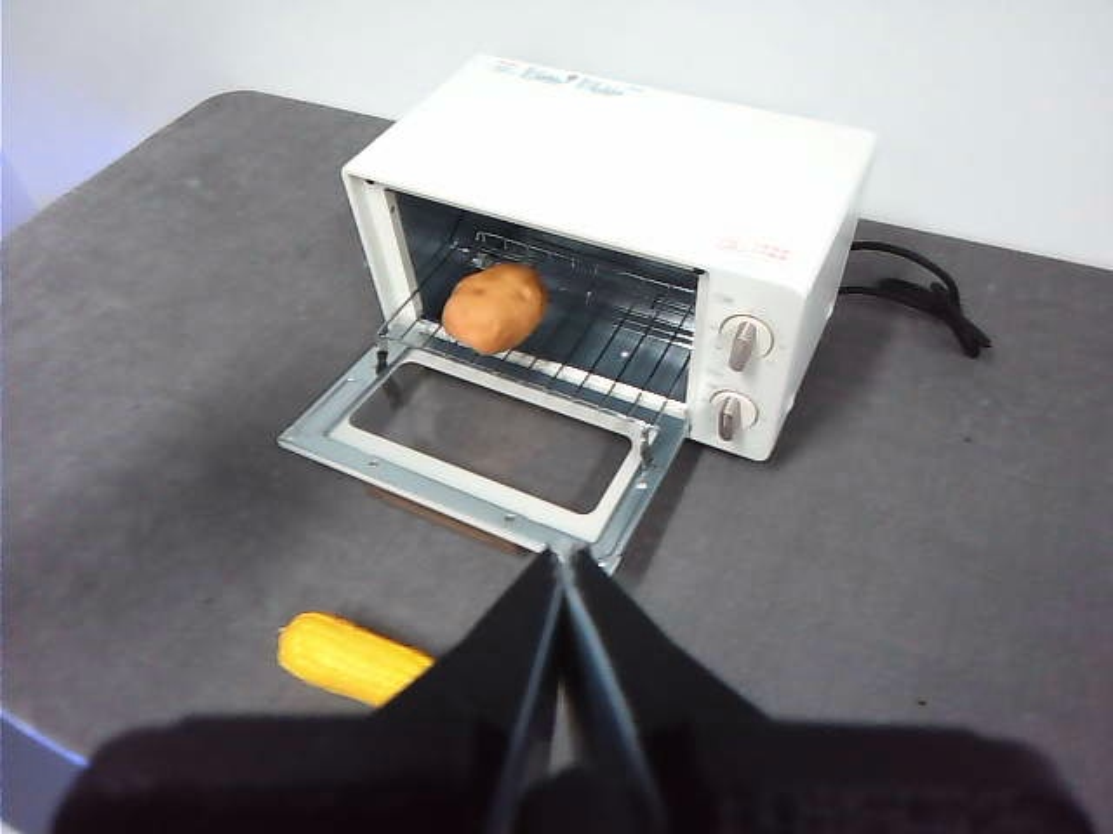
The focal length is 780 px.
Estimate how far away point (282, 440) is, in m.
0.63
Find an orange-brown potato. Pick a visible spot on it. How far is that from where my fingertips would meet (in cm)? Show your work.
Where the fingertips would meet: pixel (569, 565), depth ~ 13.4 cm
Orange-brown potato: pixel (496, 304), depth ~ 59.1 cm
Ahead = object depth - fingertip depth = 59.1 - 13.4 = 45.7 cm
Right of the fingertips ~ -5.6 cm
Down from the fingertips ~ -10.9 cm
Straight-line distance = sqrt(ahead**2 + right**2 + down**2) = sqrt(45.7**2 + (-5.6)**2 + (-10.9)**2) = 47.3 cm
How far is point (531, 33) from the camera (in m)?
0.88
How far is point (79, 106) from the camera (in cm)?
128.3
